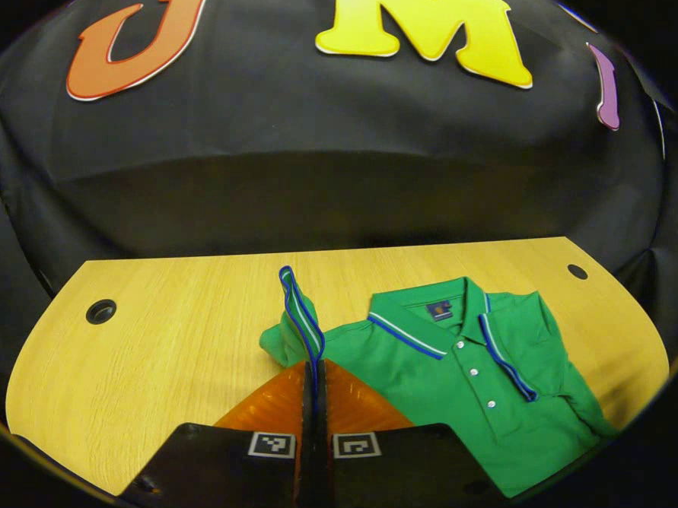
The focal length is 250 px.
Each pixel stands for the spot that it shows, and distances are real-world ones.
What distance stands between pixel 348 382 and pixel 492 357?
0.238 metres

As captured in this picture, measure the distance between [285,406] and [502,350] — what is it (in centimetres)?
29.0

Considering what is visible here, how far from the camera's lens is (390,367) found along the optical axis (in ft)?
0.731

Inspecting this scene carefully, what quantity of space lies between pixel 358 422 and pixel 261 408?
42mm

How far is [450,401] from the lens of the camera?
18.8 cm

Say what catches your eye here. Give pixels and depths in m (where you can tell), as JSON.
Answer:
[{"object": "green polo shirt", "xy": [475, 386], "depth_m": 0.202}, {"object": "wooden table", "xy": [170, 363]}]

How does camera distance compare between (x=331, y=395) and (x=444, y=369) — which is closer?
(x=331, y=395)

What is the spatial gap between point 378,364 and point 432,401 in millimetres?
76

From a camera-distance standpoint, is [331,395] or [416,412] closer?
[331,395]

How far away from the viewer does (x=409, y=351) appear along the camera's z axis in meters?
0.242

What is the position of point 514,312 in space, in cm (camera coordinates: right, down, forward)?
(26.7, 9.6, 28.6)

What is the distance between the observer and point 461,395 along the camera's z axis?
7.68 inches

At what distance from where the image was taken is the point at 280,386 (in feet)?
0.346

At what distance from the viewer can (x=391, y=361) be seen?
9.02 inches

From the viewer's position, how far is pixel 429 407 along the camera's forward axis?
18.3 cm

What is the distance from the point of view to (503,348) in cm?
24.3

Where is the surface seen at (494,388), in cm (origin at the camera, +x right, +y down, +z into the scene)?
(18.5, 17.2, 19.6)
